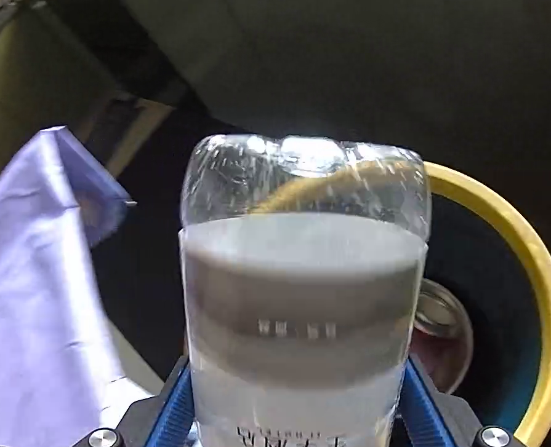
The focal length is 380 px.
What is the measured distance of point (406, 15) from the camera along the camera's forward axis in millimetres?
412

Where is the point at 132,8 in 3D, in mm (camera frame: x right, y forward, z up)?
(-365, 815, 561)

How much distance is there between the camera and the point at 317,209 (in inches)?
3.28

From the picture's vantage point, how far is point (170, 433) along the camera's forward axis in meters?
0.081

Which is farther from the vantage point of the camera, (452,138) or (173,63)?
(173,63)

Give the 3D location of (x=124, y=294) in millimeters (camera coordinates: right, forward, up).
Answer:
(-496, 1162, -222)

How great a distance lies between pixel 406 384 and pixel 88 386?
192mm

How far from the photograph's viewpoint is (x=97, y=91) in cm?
166.6

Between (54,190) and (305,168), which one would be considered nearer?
(305,168)

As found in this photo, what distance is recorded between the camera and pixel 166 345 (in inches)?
39.91

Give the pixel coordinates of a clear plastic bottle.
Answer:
(303, 334)

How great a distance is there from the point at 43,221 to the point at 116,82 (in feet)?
5.004

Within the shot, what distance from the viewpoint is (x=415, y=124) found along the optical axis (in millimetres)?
616

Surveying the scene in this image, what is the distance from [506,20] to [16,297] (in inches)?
21.73

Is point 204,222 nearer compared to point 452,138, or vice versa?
point 204,222

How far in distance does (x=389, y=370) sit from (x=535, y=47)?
16.39 inches

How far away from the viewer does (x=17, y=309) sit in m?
0.262

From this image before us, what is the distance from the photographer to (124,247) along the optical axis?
1.256 m
